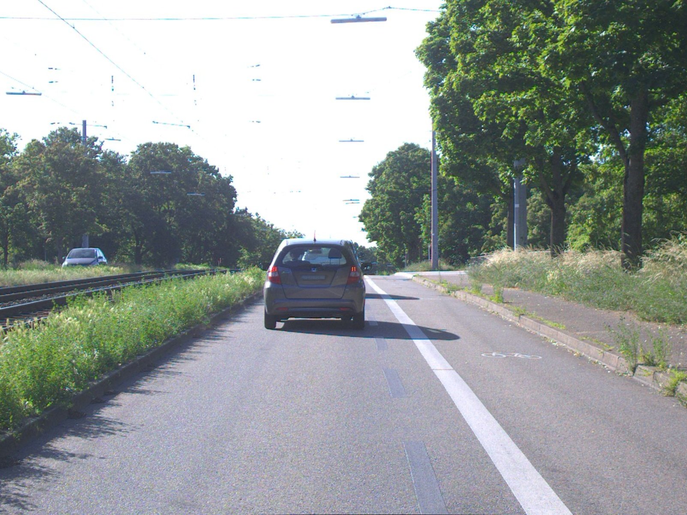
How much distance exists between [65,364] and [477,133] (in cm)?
3289

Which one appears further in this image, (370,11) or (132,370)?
(370,11)

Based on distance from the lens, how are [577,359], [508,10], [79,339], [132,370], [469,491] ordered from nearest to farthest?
[469,491]
[79,339]
[132,370]
[577,359]
[508,10]

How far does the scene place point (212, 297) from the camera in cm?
2567

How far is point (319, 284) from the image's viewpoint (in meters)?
23.2

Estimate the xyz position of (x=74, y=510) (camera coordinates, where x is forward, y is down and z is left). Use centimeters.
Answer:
(808, 137, 147)

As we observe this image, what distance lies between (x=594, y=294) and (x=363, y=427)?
20.2 metres

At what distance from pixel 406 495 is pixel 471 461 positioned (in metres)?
1.39

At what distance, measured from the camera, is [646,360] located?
1656cm

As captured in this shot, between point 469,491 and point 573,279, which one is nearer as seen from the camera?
point 469,491

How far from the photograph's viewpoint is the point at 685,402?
45.3 feet

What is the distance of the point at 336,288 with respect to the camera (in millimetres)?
23205

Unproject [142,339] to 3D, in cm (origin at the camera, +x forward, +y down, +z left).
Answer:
(1657, 91, 226)

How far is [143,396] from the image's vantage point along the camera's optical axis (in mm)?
13738

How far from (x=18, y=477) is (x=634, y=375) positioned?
920cm

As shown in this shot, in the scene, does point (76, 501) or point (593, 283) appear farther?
point (593, 283)

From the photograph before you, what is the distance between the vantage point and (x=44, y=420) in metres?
11.0

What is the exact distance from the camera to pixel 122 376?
566 inches

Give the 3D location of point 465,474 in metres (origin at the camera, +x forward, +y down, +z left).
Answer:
(9.28, 1.36, -0.77)

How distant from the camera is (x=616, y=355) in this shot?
60.0 ft

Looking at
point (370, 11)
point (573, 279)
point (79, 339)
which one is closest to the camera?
point (79, 339)

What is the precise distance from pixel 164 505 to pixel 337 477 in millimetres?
1350

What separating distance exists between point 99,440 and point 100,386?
2508mm
